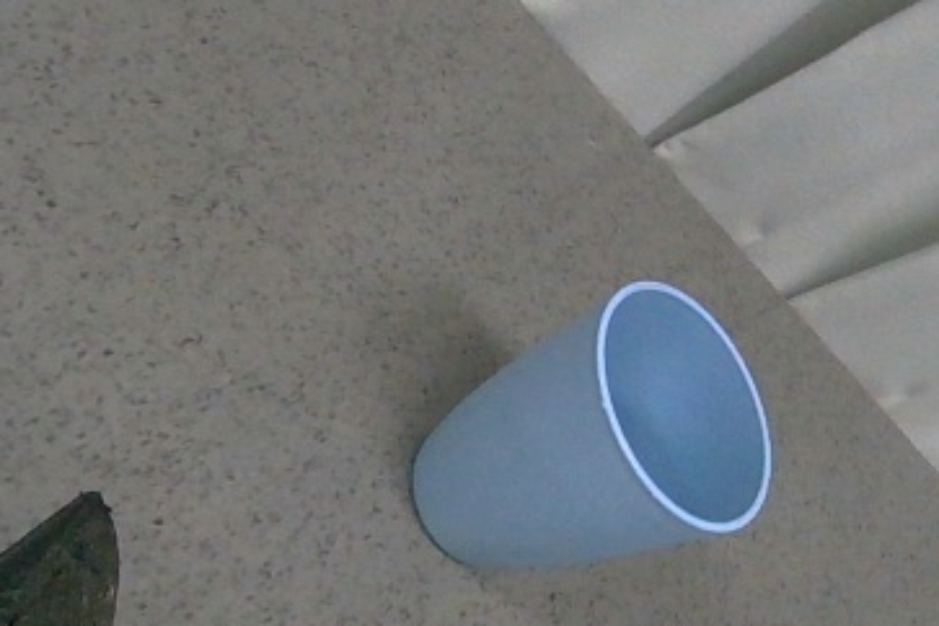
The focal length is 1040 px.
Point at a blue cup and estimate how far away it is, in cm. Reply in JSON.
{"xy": [614, 443], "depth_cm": 28.3}
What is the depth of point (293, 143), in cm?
39.3
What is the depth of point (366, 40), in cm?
44.6
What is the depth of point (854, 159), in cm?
53.9
